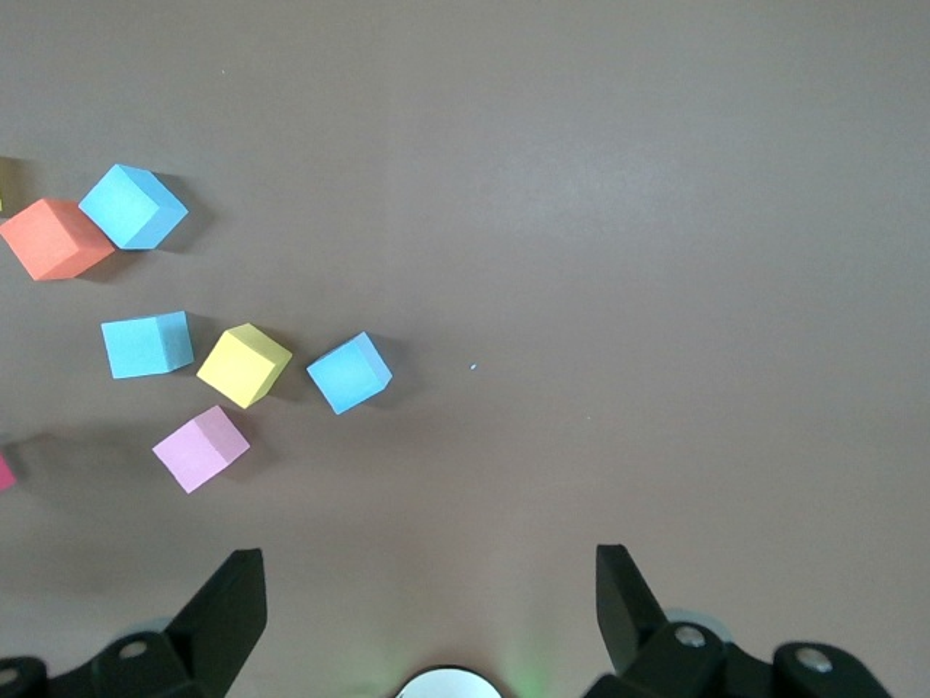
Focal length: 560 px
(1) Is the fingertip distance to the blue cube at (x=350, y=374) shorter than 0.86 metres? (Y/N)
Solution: Y
